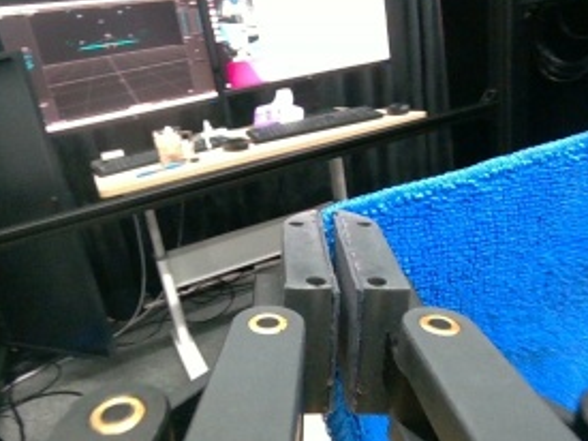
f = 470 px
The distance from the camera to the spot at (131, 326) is 192 centimeters.
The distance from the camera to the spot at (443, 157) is 255 centimeters.
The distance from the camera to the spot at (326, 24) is 163 centimeters.
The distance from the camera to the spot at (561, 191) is 16 centimeters.
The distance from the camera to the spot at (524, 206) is 16 centimeters.
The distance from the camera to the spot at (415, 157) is 257 centimeters.
